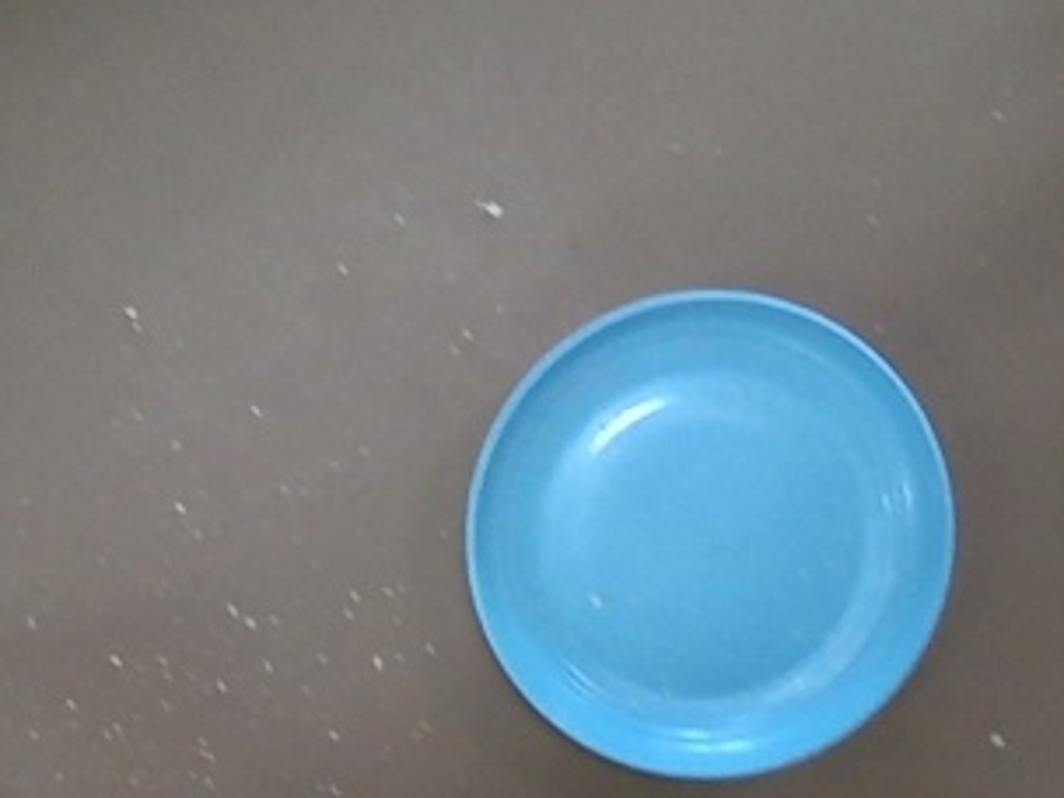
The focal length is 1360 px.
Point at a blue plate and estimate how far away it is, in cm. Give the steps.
Location: (715, 488)
Edges: (467, 533), (953, 533)
Size in the image = 953 − 467 = 486 px
Actual size ≈ 19.8 cm
Depth = focal length × actual size / size in the image = 1360 × 19.8 / 486 = 55.4 cm
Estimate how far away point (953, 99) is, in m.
0.556
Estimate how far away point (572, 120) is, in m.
0.554
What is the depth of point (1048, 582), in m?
0.578
